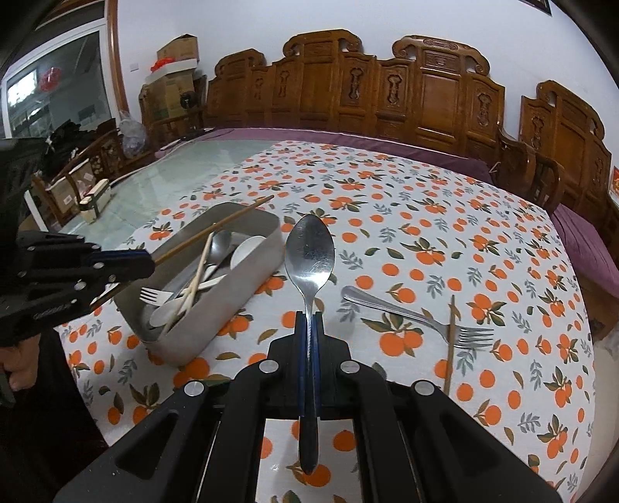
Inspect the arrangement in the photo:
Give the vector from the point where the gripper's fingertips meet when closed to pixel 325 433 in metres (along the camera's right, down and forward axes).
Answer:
(0.014, 0.104, 0.027)

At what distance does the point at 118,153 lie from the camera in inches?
41.05

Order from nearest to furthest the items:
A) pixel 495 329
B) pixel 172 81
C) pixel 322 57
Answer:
pixel 495 329, pixel 322 57, pixel 172 81

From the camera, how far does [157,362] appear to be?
20.3 cm

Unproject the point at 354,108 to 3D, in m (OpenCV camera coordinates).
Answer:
(0.257, -0.838, 1.102)

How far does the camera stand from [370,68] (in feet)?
3.094

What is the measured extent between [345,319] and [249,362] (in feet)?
0.348

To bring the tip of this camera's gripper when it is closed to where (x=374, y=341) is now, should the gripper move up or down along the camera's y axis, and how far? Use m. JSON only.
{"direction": "down", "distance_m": 0.042}

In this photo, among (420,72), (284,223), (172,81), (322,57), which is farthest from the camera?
(172,81)

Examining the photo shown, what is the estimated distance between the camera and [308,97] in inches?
47.03

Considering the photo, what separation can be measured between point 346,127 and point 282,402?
138.0 centimetres

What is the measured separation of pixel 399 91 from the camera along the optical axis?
3.079 ft

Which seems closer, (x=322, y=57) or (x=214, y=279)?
(x=214, y=279)

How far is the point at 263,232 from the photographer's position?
31.5 centimetres

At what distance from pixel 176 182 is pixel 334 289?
556mm

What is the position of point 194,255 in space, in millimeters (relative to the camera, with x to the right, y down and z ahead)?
(-162, -9, 313)

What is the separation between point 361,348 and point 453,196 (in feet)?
1.290

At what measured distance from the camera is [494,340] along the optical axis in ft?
0.639

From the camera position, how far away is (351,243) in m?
0.322

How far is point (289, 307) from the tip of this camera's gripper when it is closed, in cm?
12.6

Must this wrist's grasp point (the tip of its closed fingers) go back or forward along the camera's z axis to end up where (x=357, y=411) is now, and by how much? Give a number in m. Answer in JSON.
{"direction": "back", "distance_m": 0.066}

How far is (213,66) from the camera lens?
54.84 inches

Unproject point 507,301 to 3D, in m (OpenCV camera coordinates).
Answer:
(0.260, 0.053, 0.226)

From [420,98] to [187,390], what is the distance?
1.351m

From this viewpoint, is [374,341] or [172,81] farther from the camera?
[172,81]

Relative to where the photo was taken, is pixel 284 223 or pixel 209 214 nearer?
pixel 209 214

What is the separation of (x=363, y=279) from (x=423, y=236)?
0.133 metres
